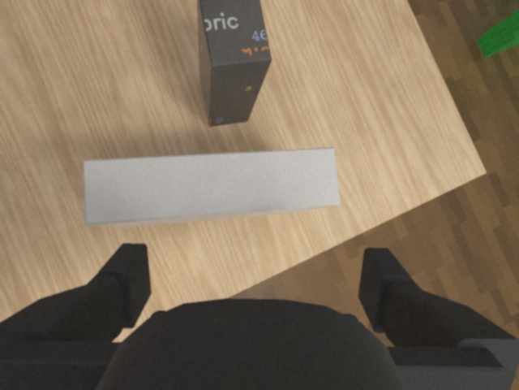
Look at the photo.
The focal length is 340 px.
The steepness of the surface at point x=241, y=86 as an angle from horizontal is 90 degrees.
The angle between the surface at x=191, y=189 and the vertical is 90 degrees.
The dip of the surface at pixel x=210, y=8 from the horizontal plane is 0 degrees.
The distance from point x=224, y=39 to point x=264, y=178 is 0.063 metres.
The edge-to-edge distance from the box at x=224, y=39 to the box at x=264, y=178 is 0.035 metres.
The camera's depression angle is 79 degrees.
